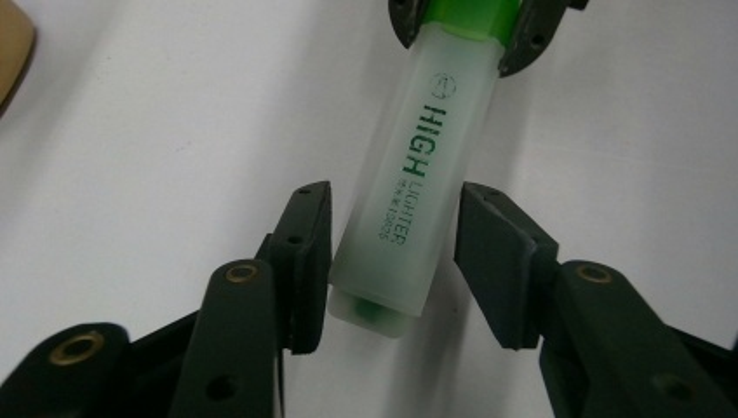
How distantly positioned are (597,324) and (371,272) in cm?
4.5

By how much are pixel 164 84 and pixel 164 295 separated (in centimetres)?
9.2

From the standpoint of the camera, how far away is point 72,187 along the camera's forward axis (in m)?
0.156

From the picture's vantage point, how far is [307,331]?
7.8 centimetres

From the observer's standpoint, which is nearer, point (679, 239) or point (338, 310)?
point (338, 310)

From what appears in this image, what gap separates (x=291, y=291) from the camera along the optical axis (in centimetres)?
7.4

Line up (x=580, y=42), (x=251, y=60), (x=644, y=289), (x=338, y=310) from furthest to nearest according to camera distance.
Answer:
1. (x=251, y=60)
2. (x=580, y=42)
3. (x=644, y=289)
4. (x=338, y=310)

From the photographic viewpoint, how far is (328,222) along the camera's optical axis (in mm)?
95

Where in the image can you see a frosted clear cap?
(409, 201)

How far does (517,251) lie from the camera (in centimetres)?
7.4

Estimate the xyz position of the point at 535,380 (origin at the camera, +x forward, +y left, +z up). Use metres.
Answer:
(0.109, -0.048, -0.050)

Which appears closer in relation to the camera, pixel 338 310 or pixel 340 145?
pixel 338 310

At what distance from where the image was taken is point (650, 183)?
0.120 m

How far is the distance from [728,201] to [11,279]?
255 mm

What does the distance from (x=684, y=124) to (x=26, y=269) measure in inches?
9.69

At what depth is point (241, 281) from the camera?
0.218ft

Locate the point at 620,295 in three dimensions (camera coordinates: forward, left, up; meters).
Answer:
(0.062, -0.042, -0.014)

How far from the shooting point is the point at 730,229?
113 mm
